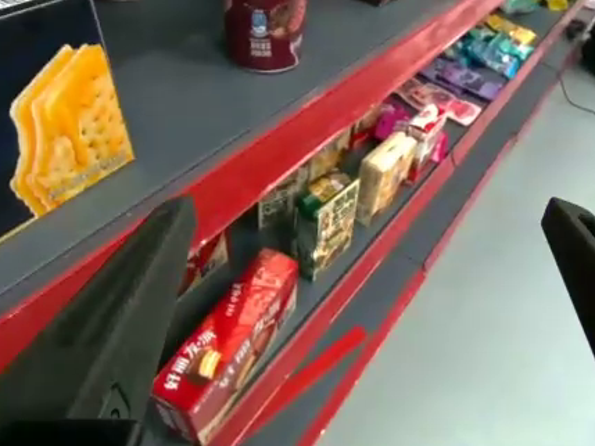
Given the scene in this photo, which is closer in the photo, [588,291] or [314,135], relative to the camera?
[588,291]

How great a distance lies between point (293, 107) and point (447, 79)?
2.384ft

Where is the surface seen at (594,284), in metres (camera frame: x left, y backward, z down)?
(-0.065, -0.093, 0.014)

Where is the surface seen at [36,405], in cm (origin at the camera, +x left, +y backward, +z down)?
(3.6, -6.7, 2.6)

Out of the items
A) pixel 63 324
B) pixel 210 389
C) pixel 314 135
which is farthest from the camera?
pixel 210 389

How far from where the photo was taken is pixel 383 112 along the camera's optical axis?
0.875 meters

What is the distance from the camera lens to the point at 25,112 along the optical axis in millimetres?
226

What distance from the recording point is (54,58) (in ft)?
0.741

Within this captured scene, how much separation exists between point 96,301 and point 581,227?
0.340 feet

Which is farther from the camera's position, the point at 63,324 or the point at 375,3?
the point at 375,3

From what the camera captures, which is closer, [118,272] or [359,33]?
[118,272]

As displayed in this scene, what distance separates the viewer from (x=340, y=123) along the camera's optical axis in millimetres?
394

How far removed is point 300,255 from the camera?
657 millimetres

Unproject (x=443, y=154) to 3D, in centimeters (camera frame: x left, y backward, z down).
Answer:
(-28.3, -85.8, -13.3)

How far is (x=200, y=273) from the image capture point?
664 mm

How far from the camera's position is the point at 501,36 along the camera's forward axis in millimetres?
971

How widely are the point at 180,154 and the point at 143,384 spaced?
0.228 meters

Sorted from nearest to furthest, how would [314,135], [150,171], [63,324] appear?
1. [63,324]
2. [150,171]
3. [314,135]

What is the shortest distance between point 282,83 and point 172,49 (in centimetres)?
9.9

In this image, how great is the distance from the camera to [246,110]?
0.336m

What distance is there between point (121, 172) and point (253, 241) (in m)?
0.438

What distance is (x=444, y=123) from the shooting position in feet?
2.904

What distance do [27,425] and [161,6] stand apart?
44.4 centimetres
